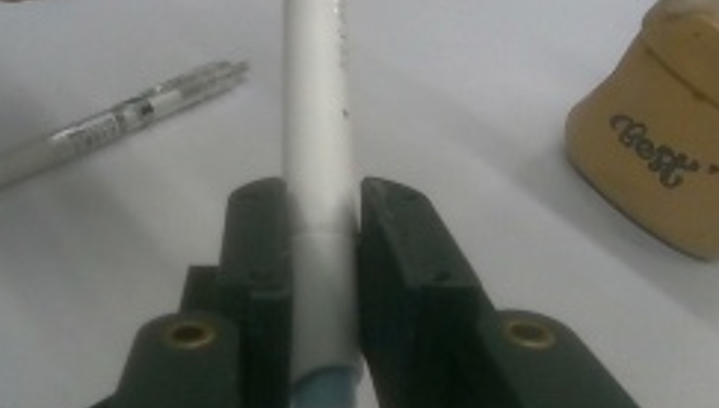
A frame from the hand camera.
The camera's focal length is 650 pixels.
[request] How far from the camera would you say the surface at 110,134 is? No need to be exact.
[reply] About 9 inches.
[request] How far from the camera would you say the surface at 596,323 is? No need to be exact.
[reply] About 9 inches.
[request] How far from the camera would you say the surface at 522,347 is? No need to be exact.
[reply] About 3 inches.
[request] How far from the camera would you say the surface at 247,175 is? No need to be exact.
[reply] About 9 inches.
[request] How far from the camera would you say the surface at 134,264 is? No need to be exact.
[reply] About 8 inches.
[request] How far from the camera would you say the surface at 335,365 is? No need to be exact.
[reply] About 3 inches.
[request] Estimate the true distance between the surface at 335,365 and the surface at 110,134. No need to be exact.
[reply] About 7 inches.
